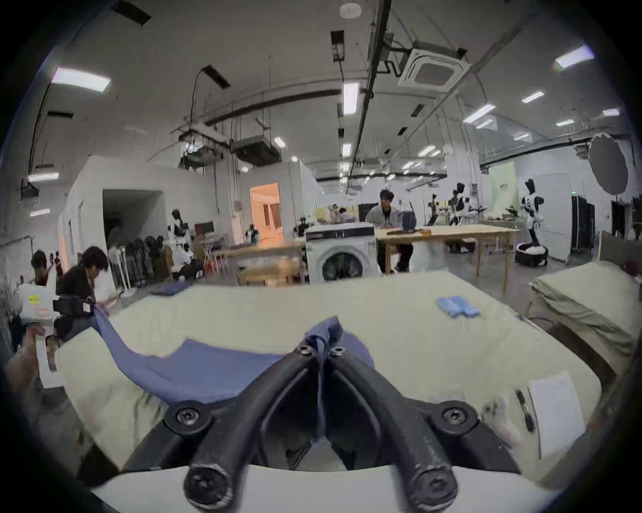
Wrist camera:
<question>Along the viewing direction, how far away is the spot at [226, 150]? Answer in a sentence.</question>
<answer>The camera sees the spot at [226, 150] at a depth of 5.40 metres.</answer>
<question>How far is the spot at [228, 276] from where the picture was taken? Answer in a sentence.</question>
<answer>From the look of it, the spot at [228, 276] is 3.65 metres from the camera.</answer>
<question>Distance of the spot at [430, 343] from the lens? Answer in a sentence.</question>
<answer>Measured from the camera, the spot at [430, 343] is 0.46 metres away.</answer>
